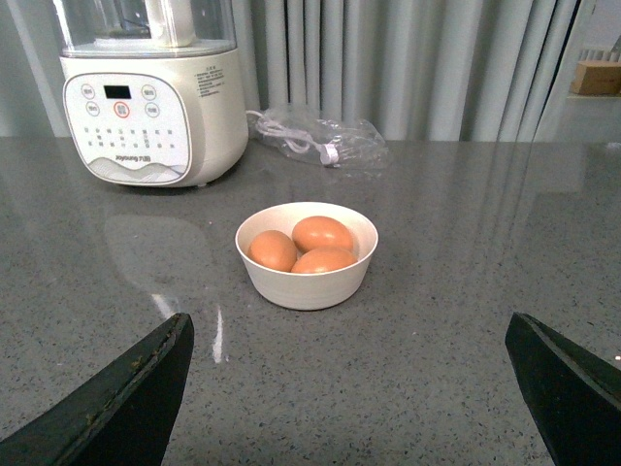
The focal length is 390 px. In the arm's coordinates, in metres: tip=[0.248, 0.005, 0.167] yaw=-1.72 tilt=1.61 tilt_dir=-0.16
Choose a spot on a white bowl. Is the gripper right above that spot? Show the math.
White bowl: at (306, 282)
Spot straight below the gripper: below the picture
Gap right in the picture ≈ -0.015 m
Gap up in the picture ≈ 0.158 m
Picture right, in the arm's axes = (cos(yaw), sin(yaw)) = (cos(-1.72), sin(-1.72)) = (-0.149, -0.989)
Picture up, in the arm's axes = (-sin(yaw), cos(yaw)) = (0.989, -0.149)
Move = gap right · picture right + gap up · picture up = -0.015 · (-0.149, -0.989) + 0.158 · (0.989, -0.149) = (0.158, -0.009) m
Goal = tip + move = (0.248, 0.005) + (0.158, -0.009) = (0.406, -0.004) m
Distance to move = √(0.158² + (-0.009)²) = 0.158 m
Lined up (within 0.02 m)? 0.158 ≥ 0.02, so no
